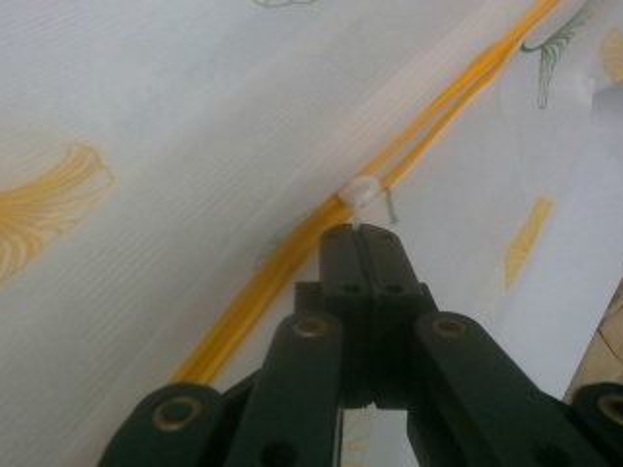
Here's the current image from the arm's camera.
Q: Which one is closer to the lens, the point at x=82, y=355 or the point at x=610, y=88, in this image?
A: point at x=82, y=355
Q: In this picture, how far from the camera is the point at x=90, y=148? (Unit: cm) A rough figure will do. Digits only.
A: 12
Q: The point at x=55, y=207 — depth? (Unit: cm) A rough figure will do. Digits only.
A: 11
Q: depth of the point at x=86, y=269
(Unit: cm) A rough figure will do. Digits only.
A: 10
Q: Camera-to-point at x=30, y=360 range? (Unit: cm) A rough figure will do. Digits only.
A: 11
Q: Depth reading at the point at x=51, y=224? (Unit: cm) A rough figure will do. Digits only.
A: 11
